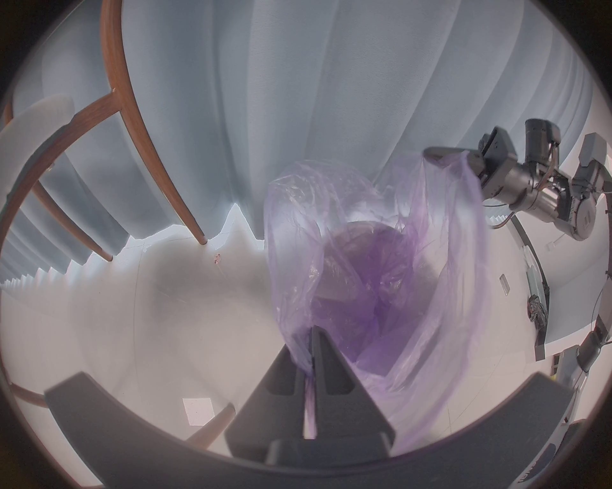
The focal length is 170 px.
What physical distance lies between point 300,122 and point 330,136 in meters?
0.061

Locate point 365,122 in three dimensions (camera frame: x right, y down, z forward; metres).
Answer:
(0.094, -0.195, 0.218)

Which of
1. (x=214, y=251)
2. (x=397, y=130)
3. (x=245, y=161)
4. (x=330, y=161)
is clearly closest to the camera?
(x=397, y=130)

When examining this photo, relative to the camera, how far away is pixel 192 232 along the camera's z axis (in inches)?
14.52

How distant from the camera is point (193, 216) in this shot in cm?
32.9

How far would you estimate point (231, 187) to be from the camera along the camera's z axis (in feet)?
1.390

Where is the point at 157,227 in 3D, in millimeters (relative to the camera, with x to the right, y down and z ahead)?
(-424, -48, 367)

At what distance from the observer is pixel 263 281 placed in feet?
1.351

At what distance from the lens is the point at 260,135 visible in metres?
0.201

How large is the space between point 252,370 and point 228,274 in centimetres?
23.9

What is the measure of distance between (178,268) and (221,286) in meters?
0.139

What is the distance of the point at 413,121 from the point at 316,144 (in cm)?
21.1

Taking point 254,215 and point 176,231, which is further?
point 176,231

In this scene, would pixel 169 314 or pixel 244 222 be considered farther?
pixel 244 222

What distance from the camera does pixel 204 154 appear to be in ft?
0.858

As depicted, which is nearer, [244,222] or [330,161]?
[330,161]

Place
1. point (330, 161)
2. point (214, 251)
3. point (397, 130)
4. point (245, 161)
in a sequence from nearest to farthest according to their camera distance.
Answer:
1. point (397, 130)
2. point (245, 161)
3. point (330, 161)
4. point (214, 251)

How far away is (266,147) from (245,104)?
0.234 ft

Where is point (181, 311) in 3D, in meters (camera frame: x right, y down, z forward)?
(-0.307, 0.165, 0.327)

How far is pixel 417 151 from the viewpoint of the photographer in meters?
0.294

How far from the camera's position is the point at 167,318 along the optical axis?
308 millimetres

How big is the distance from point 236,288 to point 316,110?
0.424 meters

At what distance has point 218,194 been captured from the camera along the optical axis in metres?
0.364
